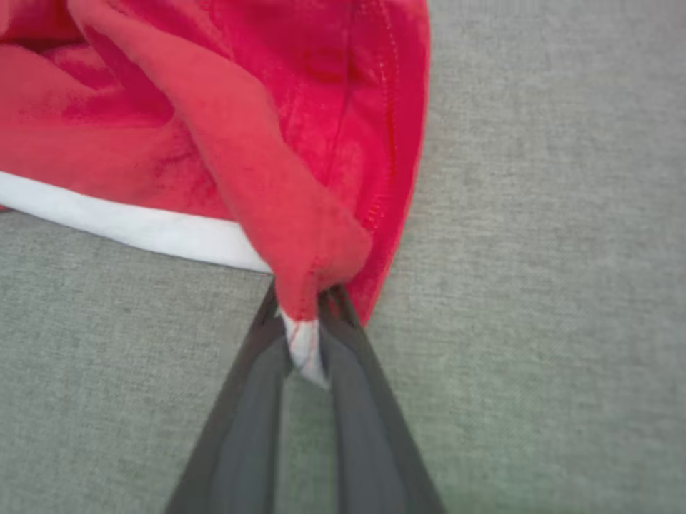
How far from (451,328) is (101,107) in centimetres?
14.8

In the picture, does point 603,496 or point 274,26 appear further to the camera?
point 274,26

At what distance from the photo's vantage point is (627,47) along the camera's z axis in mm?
134

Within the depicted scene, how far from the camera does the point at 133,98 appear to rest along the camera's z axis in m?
0.12

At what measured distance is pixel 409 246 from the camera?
0.356 feet

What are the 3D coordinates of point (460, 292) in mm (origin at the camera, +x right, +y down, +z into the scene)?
(33, 10, 104)

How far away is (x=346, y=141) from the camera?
0.391 ft

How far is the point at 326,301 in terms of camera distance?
0.284ft

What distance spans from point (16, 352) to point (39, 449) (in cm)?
3.2

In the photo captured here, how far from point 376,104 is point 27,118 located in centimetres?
13.8

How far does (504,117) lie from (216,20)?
0.11 m

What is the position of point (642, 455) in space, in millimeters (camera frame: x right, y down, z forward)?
(74, 49, 90)

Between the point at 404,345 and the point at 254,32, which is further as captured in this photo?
the point at 254,32

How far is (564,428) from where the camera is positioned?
0.09m

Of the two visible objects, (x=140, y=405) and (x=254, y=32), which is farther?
(x=254, y=32)

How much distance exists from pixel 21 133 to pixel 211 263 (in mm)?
95

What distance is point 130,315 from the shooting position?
0.345 feet

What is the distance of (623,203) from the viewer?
0.364 ft

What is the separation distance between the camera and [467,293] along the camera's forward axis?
4.07 inches

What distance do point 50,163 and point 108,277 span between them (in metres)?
0.05

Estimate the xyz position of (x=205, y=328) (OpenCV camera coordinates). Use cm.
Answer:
(-4.2, 2.2, 10.3)
